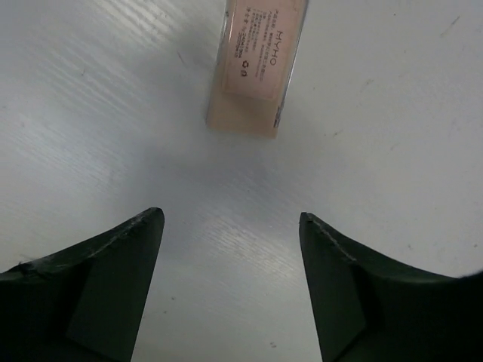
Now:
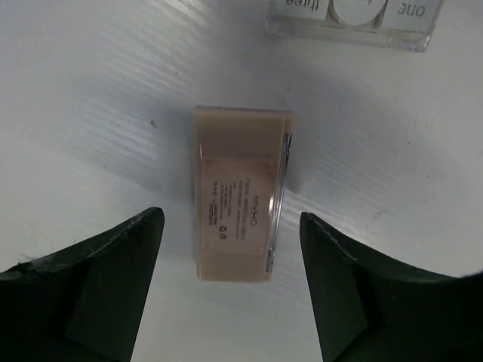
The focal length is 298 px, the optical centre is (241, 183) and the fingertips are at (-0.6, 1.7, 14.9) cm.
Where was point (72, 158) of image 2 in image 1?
out of view
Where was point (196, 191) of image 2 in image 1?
[229, 18]
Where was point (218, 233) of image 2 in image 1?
[240, 69]
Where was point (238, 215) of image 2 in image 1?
[262, 50]
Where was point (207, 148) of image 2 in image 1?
out of view
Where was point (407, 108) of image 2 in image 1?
out of view
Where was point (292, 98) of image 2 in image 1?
out of view
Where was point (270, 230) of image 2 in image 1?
[285, 76]
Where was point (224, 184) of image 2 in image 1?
[255, 12]
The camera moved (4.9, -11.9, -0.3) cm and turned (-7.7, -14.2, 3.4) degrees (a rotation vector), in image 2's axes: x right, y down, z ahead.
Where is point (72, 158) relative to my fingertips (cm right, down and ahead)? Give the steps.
Same point in image 1: out of view, so can't triangulate
Depth by eye ≈ 15.0 cm
Right of the camera = (x − centre x) × depth / focal length = (72 − 241) × 15.0 / 298 = -8.5 cm
Down from the camera = (y − centre y) × depth / focal length = (158 − 183) × 15.0 / 298 = -1.3 cm
From the fingertips = (right, down, depth) − fingertips = (-8.5, -1.3, 15.0) − (-0.6, 1.7, 14.9) = (-7.9, -3.0, 0.1) cm
Between the fingers? no
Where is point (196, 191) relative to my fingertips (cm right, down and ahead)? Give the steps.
Same point in image 1: (229, 18)
Lens distortion: small
With the camera's turn undone = (229, 18) rotated by (7.7, 14.2, -3.4) degrees = (294, -44)
Shift in y = -44 − 191 = -235 px
Pixels from centre = -44 − 183 = -227 px
Depth = (focal length × move down − pixels from centre × move ahead) / shift = (298 × (-11.9) − (-227) × (-0.3)) / (-235) = (-3546.2 − 68.1) / (-235) = -3614.3 / (-235) = 15.4 cm
Right of the camera = (x − centre x) × depth / focal length = (196 − 241) × 15.4 / 298 = -2.3 cm
Down from the camera = (y − centre y) × depth / focal length = (191 − 183) × 15.4 / 298 = 0.4 cm
From the fingertips = (right, down, depth) − fingertips = (-2.3, 0.4, 15.4) − (-0.6, 1.7, 14.9) = (-1.7, -1.3, 0.5) cm
Between the fingers? maybe
